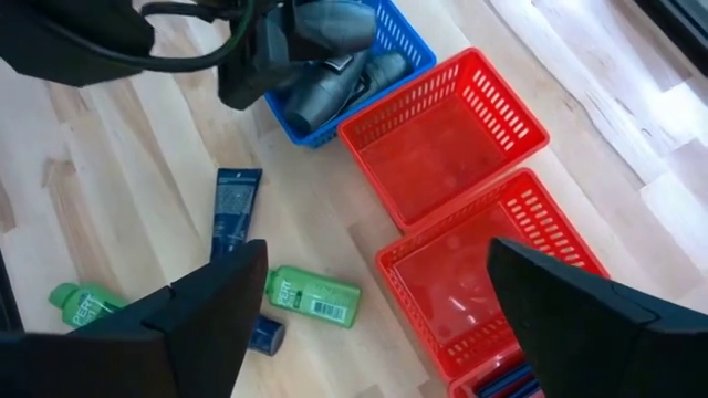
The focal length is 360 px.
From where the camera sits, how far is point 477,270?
0.338 meters

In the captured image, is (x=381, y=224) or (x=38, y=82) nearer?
(x=381, y=224)

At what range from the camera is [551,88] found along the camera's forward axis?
0.380m

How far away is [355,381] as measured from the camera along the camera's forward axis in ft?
1.057

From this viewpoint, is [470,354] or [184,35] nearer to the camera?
[470,354]

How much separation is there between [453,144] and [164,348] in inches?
13.66

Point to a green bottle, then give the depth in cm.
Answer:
[312,297], 31.4 cm

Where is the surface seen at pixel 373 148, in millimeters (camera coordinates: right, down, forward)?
(21, -53, 371)

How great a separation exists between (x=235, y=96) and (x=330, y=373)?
0.248m

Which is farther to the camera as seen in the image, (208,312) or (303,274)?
(303,274)

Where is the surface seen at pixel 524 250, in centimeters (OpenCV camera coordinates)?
(4.5, 1.3, 9.4)

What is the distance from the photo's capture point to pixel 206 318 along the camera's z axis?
0.230 ft

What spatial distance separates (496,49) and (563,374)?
0.394 m

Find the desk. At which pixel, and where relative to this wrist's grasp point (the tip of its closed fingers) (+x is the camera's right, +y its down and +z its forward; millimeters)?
(123, 156), offset (-257, -65, 275)

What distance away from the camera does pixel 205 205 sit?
368 mm

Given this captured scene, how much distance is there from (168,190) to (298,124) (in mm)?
162

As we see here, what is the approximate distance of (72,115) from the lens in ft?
1.306

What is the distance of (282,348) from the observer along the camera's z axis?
0.331 metres

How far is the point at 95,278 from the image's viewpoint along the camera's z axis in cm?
35.4

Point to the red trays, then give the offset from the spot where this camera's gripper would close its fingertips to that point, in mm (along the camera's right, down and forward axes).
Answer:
(443,133), offset (83, -87, 262)
